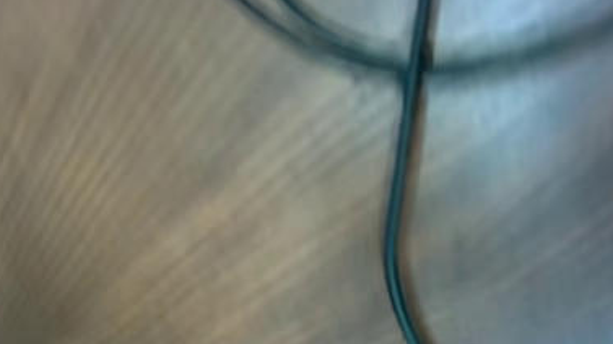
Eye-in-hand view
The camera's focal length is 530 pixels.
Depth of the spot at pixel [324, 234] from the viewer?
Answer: 21 centimetres from the camera.
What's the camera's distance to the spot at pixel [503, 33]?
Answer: The spot at pixel [503, 33] sits about 18 centimetres away.
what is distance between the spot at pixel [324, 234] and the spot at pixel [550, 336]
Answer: It's about 8 centimetres.
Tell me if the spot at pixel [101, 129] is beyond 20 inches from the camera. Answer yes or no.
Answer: no
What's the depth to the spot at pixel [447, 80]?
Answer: 19 centimetres from the camera.
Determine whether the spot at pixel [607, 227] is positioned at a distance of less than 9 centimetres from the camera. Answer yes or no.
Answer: no
